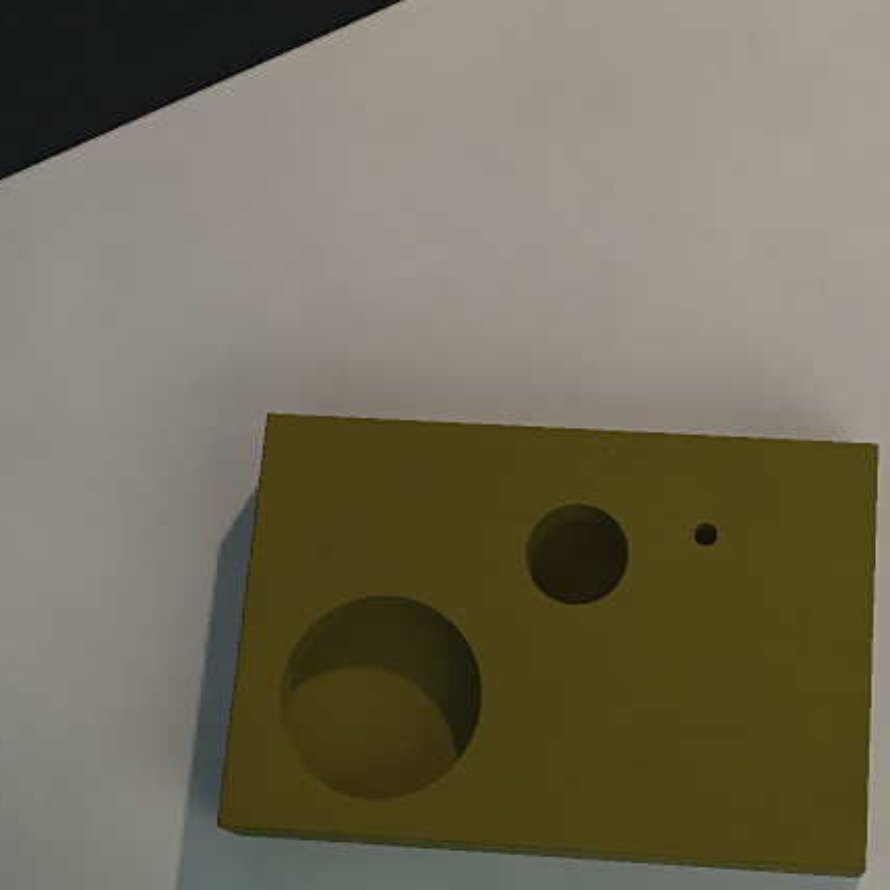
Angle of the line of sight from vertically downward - 18 deg
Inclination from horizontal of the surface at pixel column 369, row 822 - 1 deg
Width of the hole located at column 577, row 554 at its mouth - 0.02 m
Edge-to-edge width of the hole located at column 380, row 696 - 0.04 m
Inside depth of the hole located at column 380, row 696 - 0.01 m
